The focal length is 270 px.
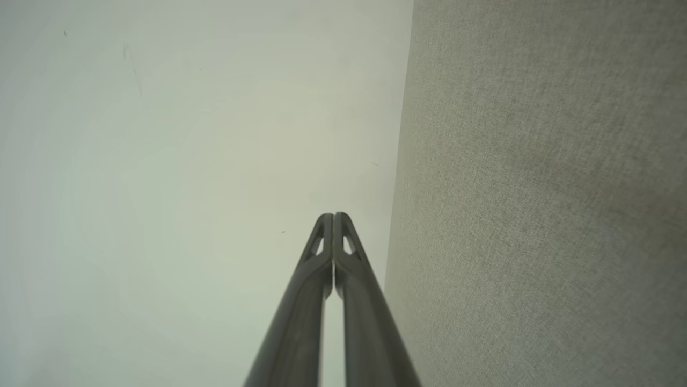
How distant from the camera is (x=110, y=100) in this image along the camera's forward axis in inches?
16.30
